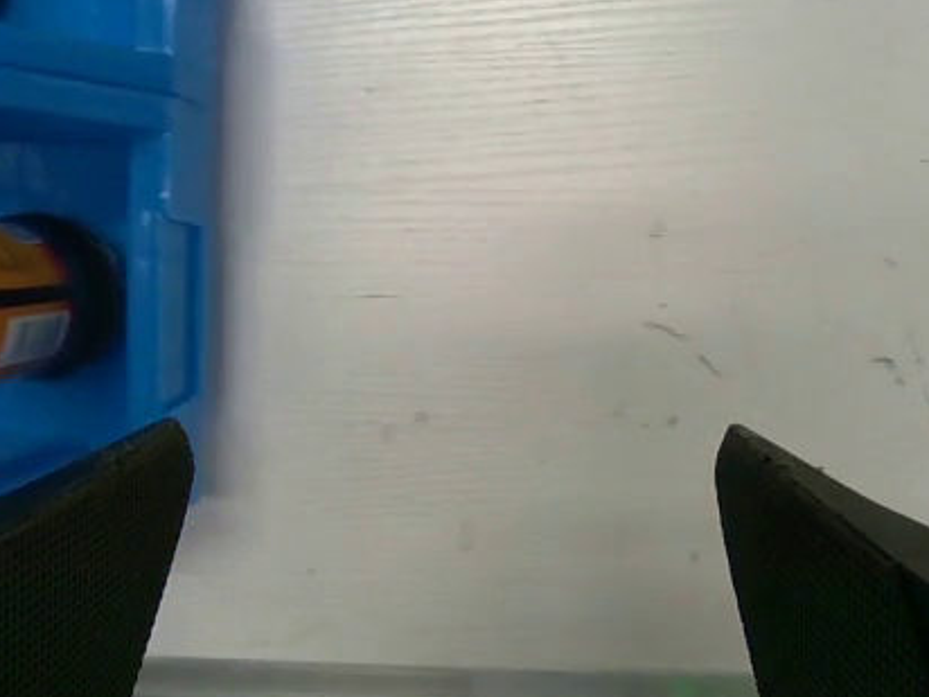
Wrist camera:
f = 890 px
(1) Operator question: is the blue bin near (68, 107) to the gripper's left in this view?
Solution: Yes
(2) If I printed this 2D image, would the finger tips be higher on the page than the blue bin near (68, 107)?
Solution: No.
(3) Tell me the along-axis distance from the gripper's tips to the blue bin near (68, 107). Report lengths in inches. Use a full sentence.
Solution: To be level with the blue bin near (68, 107), the gripper must still advance 5.7in.
